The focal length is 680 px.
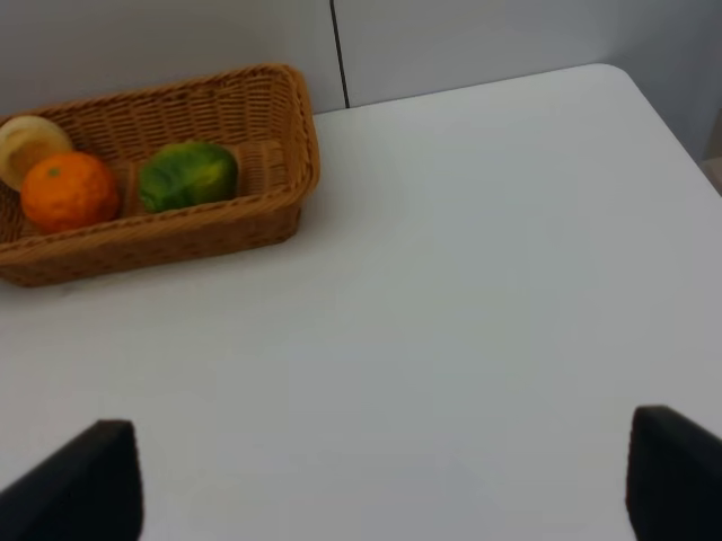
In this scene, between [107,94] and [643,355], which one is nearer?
[643,355]

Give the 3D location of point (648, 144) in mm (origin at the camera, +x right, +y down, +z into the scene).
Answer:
(249, -112, 591)

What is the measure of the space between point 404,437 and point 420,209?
21.7cm

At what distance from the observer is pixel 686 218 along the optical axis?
0.523 m

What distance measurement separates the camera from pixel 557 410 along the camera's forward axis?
42.0 centimetres

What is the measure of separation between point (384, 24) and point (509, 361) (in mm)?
347

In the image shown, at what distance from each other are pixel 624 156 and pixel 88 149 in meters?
0.481

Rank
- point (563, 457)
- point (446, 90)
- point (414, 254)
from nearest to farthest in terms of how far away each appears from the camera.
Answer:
point (563, 457)
point (414, 254)
point (446, 90)

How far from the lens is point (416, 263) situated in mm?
525

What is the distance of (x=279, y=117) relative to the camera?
0.630m

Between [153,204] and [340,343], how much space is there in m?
0.183

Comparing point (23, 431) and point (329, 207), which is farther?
point (329, 207)

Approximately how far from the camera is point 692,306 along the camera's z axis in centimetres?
46.5

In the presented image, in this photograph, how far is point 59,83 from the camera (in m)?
0.630

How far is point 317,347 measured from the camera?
478mm

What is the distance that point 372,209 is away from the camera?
1.891 ft

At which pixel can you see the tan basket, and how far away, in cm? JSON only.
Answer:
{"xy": [288, 169], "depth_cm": 60.3}

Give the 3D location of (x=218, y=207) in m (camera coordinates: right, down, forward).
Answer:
(-0.103, -0.049, 0.499)
